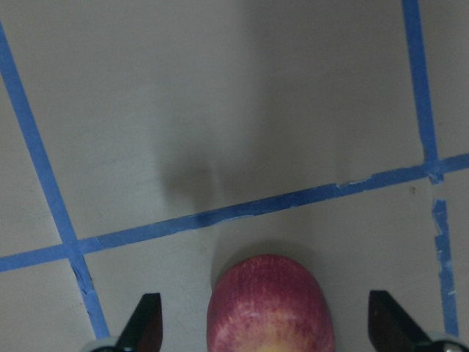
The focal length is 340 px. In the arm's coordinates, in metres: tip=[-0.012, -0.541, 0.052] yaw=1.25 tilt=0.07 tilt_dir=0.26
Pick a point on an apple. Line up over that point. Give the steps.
Apple: at (267, 306)
Going straight down, the gripper lands at: (253, 252)
Error right in the picture ~ 0.003 m
Error up in the picture ~ -0.010 m
Picture right, in the arm's axes = (cos(yaw), sin(yaw)) = (cos(1.25), sin(1.25)) = (0.315, 0.949)
Picture up, in the arm's axes = (-sin(yaw), cos(yaw)) = (-0.949, 0.315)
Move = error right * picture right + error up * picture up = 0.003 * (0.315, 0.949) + (-0.010) * (-0.949, 0.315) = (0.010, 0.000) m
New position = tip + move = (-0.012, -0.541) + (0.010, 0.000) = (-0.002, -0.541) m
Distance to move = sqrt(0.010**2 + 0.000**2) = 0.010 m
Lined up already (within 0.02 m)? 0.010 < 0.02, so yes
